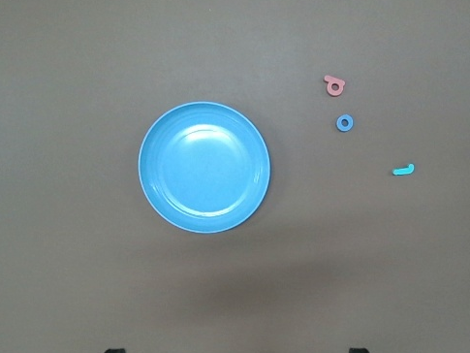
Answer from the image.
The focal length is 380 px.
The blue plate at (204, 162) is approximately 0.20 meters in width.
